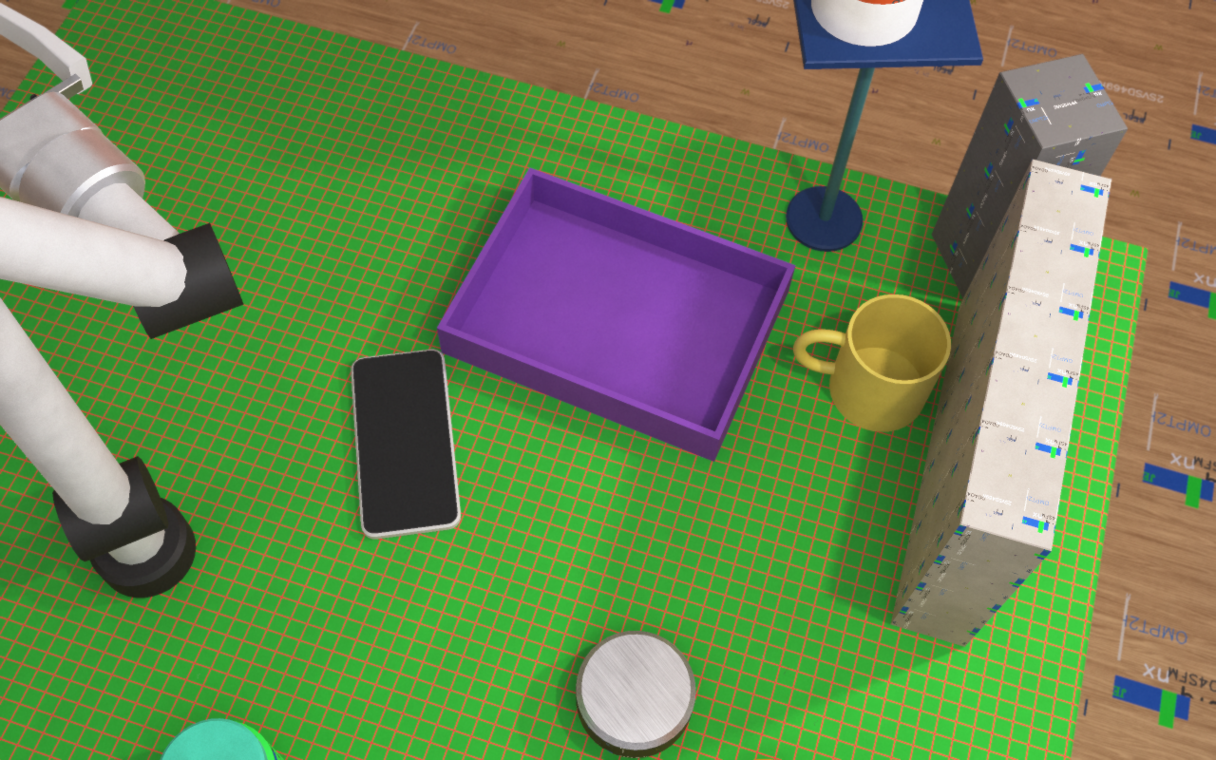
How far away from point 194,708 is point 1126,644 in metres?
1.48

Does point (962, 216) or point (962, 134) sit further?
point (962, 134)

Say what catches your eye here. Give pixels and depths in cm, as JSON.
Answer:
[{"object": "mug", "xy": [889, 351], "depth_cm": 109.0}, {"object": "can", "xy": [635, 693], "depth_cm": 92.0}]

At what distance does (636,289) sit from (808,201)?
0.18 metres

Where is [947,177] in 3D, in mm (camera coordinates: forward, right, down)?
(2357, 612, -365)

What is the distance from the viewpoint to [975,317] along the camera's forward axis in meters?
1.00

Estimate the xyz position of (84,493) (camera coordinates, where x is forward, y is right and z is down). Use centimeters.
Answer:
(85.1, -34.1, 7.4)

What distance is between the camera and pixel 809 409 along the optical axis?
42.03 inches

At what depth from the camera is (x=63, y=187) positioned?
2.598 feet

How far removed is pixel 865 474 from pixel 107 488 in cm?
56.4

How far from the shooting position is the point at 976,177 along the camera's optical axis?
3.415 ft

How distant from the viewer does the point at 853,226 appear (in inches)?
45.02

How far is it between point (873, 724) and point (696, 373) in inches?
12.18

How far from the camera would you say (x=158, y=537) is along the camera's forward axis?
3.132 ft

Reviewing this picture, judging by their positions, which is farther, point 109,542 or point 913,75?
point 913,75

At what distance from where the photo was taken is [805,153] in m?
2.38

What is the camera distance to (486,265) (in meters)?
1.10

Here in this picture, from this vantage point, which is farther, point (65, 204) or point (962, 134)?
point (962, 134)
